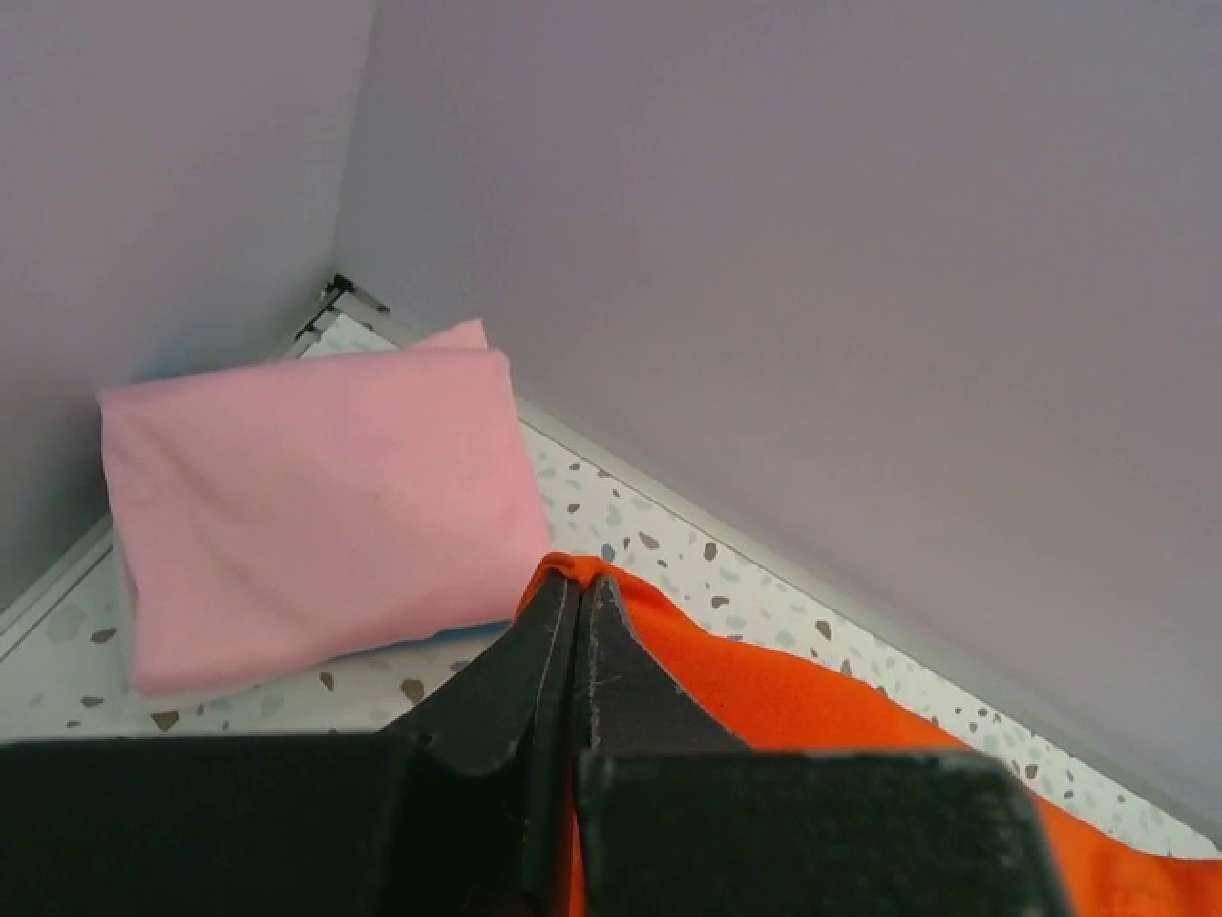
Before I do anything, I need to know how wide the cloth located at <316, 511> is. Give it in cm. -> 22.7 cm or so.
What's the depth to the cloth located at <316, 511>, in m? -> Its depth is about 0.420 m.
